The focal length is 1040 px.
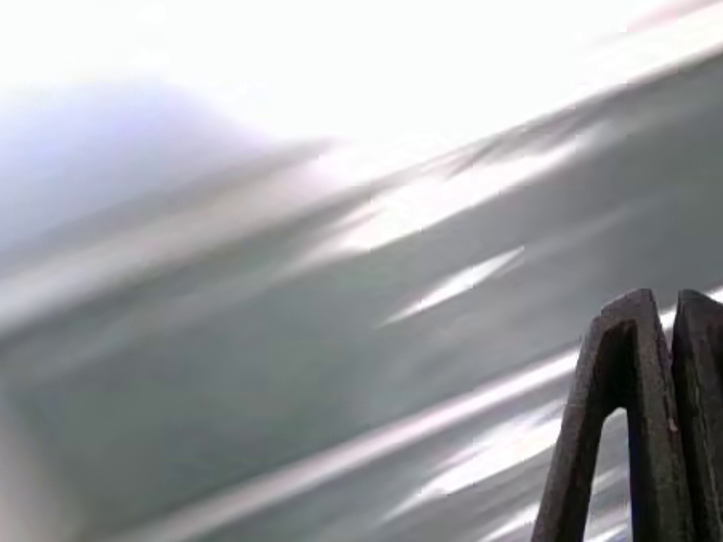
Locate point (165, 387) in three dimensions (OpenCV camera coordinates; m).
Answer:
(-0.093, 0.057, 0.535)

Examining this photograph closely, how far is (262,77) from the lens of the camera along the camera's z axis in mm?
407

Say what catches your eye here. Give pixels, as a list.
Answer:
- blurred fridge drawer (448, 499)

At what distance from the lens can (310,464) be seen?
1.827 ft

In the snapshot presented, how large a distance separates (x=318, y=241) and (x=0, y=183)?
15.4 cm

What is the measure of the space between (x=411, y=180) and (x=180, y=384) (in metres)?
0.151

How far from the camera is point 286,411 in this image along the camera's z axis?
1.791 feet

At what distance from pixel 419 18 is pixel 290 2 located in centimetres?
4.7

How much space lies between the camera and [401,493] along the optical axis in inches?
22.57

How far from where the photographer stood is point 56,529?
1.818 feet

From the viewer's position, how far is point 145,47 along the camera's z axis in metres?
0.400

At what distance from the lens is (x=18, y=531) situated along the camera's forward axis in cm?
55.2

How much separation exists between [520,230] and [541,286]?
3.4cm

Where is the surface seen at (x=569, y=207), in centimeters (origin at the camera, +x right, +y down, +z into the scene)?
(10.4, -3.2, 52.2)

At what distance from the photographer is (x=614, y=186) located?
52.1 centimetres
